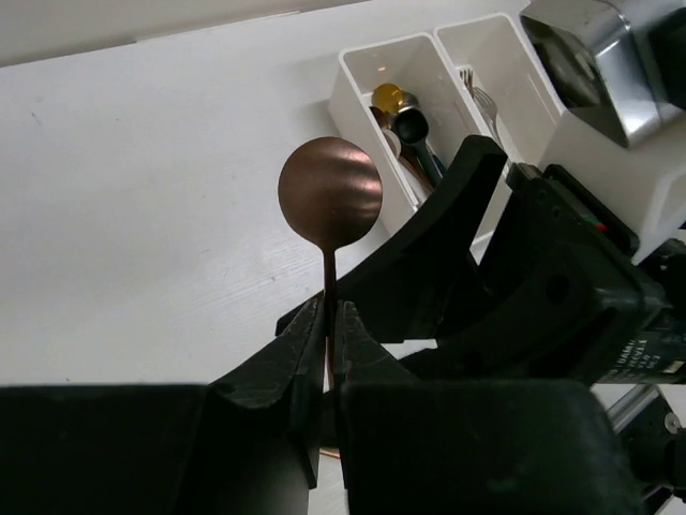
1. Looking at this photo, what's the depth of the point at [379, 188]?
12 cm
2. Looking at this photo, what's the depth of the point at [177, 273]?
46 cm
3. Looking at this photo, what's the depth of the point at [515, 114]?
63 cm
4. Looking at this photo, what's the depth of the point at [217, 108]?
51 cm
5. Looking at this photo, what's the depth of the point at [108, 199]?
45 cm
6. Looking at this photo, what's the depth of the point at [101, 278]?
43 cm
